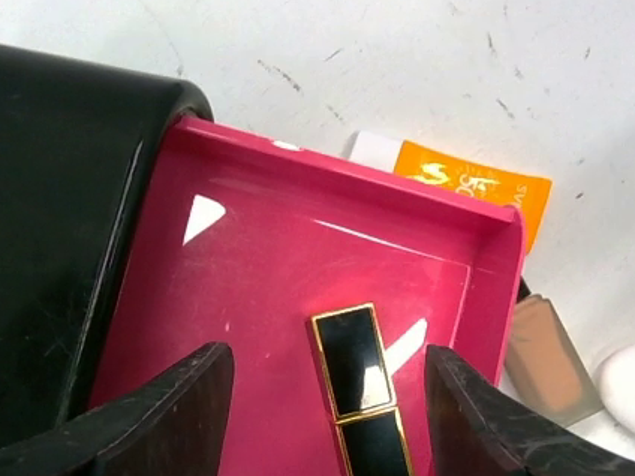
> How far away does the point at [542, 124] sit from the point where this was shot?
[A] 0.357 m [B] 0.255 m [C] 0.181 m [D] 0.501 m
A
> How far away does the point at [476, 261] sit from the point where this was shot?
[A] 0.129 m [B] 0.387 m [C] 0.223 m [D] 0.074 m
C
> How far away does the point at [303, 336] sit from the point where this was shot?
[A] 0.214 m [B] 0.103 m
A
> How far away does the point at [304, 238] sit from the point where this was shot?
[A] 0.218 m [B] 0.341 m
A
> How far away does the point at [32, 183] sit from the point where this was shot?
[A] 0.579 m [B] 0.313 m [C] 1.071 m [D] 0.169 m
D
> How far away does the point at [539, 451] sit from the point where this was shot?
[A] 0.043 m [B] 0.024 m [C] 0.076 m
C
